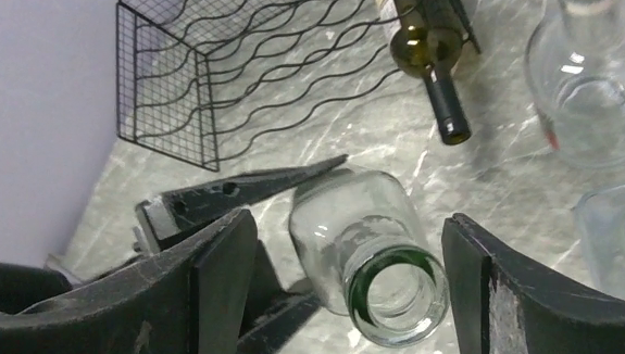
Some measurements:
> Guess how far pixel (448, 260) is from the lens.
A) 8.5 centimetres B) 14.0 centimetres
B
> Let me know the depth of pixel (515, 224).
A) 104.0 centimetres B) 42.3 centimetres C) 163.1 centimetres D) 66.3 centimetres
B
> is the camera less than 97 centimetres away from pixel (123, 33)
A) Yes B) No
A
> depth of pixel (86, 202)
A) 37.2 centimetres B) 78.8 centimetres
B
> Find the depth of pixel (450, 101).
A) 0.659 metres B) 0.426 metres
B
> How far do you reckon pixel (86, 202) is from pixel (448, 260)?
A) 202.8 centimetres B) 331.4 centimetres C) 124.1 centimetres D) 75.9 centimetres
D
